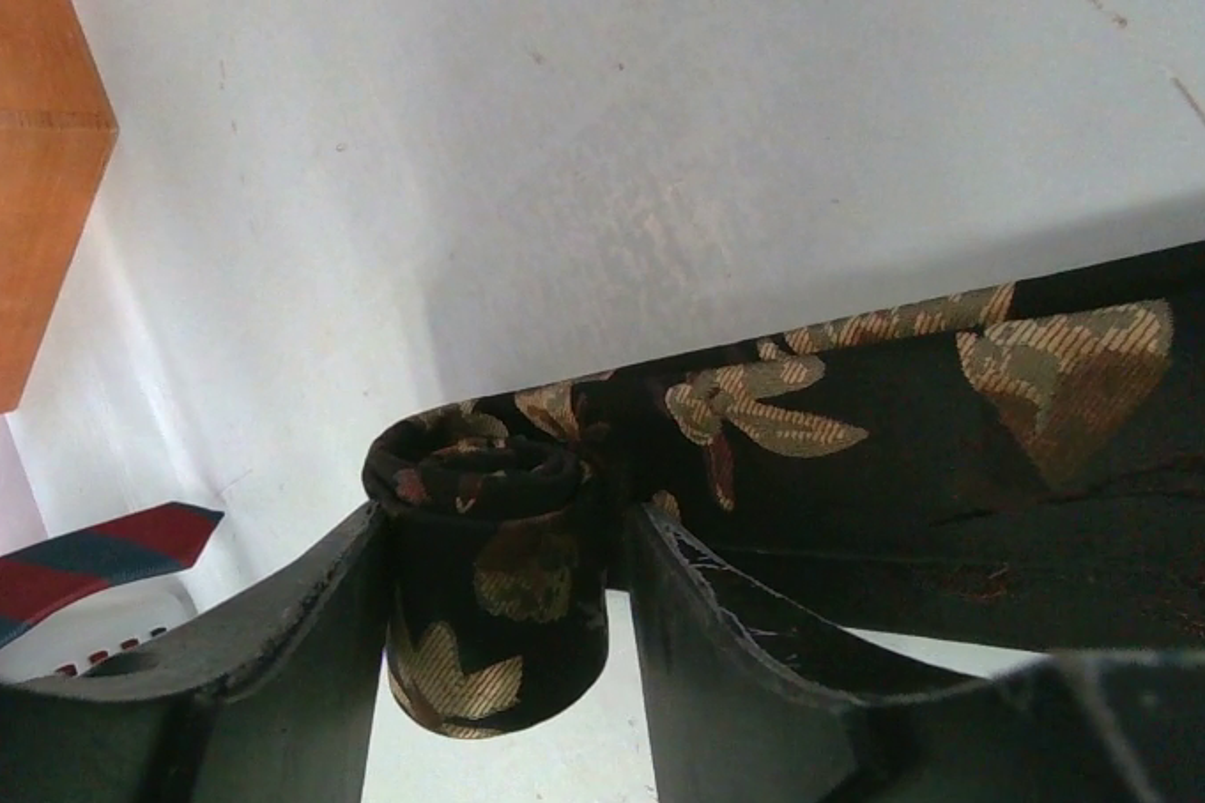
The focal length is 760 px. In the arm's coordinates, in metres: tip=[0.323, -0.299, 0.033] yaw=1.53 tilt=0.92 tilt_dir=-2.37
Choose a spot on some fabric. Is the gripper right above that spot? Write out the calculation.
Fabric: at (963, 464)
Where the gripper would land: (585, 484)
Gap right in the picture ≈ 0.074 m
Gap up in the picture ≈ 0.028 m
Picture right, in the arm's axes = (cos(yaw), sin(yaw)) = (cos(1.53), sin(1.53)) = (0.041, 0.999)
Picture up, in the arm's axes = (-sin(yaw), cos(yaw)) = (-0.999, 0.041)
Move = gap right × picture right + gap up × picture up = 0.074 × (0.041, 0.999) + 0.028 × (-0.999, 0.041) = (-0.025, 0.075) m
New position = tip + move = (0.323, -0.299) + (-0.025, 0.075) = (0.298, -0.224) m
Distance to move = √((-0.025)² + 0.075²) = 0.079 m
Lined up (within 0.02 m)? 0.079 ≥ 0.02, so no
